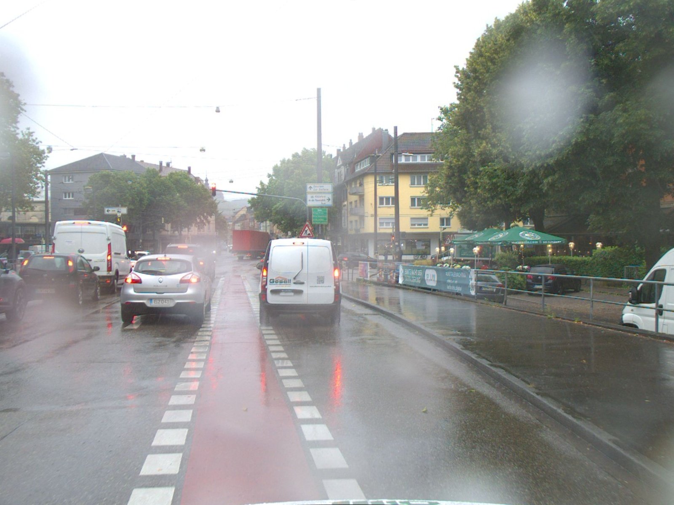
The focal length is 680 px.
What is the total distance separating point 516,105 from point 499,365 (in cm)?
1798

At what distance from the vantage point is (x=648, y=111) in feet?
65.9

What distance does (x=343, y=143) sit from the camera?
45200 mm

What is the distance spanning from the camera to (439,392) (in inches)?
297

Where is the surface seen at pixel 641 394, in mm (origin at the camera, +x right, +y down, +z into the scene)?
(3048, 1352, 6763)

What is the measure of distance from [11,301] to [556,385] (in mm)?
11779

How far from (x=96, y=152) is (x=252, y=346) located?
38697mm

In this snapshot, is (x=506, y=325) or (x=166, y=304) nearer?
(x=506, y=325)

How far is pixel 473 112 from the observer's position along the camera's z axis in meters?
47.7

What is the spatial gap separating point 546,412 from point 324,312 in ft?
24.6

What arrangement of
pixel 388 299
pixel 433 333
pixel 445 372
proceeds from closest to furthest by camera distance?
pixel 445 372 < pixel 433 333 < pixel 388 299

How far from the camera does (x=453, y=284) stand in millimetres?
20879

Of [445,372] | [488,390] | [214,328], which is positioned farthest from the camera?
[214,328]

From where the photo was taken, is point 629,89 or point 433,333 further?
point 629,89

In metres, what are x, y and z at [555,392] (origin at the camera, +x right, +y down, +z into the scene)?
(2.25, 1.37, 6.96)

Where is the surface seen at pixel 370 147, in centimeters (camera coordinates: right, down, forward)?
(225, -664, 4525)

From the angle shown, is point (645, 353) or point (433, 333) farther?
point (433, 333)

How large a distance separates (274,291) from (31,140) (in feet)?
233

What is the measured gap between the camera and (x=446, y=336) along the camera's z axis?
11774 mm

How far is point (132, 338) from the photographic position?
12074 mm

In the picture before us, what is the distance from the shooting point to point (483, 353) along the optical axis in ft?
31.4

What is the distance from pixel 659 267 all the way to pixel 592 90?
844 centimetres

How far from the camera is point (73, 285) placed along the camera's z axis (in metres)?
18.2
